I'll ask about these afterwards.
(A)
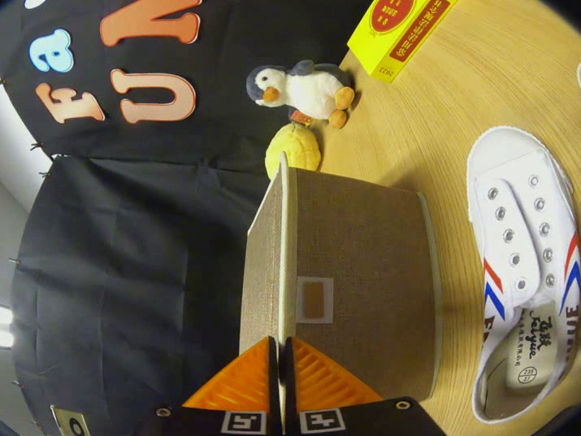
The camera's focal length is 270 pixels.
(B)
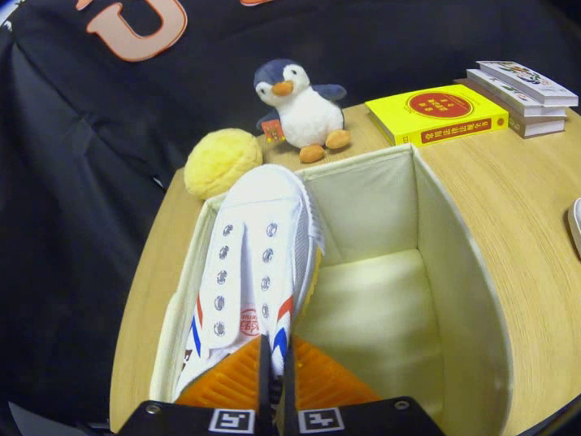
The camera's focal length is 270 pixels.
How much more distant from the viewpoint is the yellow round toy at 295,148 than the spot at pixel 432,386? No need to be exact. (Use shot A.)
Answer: Around 37 cm deeper.
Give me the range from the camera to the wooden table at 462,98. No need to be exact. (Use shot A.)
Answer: 22 cm, roughly.
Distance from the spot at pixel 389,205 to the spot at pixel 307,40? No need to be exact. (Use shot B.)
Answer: Around 59 cm.
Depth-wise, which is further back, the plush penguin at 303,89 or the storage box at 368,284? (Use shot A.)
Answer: Farther: the plush penguin
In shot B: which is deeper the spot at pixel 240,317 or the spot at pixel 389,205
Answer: The spot at pixel 389,205, by depth.
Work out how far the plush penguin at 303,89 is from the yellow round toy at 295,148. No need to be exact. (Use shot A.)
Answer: 15 cm or so.
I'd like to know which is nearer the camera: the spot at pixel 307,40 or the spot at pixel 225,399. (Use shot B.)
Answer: The closer one is the spot at pixel 225,399.
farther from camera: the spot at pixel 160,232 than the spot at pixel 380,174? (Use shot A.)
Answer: yes
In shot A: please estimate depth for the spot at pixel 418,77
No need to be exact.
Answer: Around 29 cm.
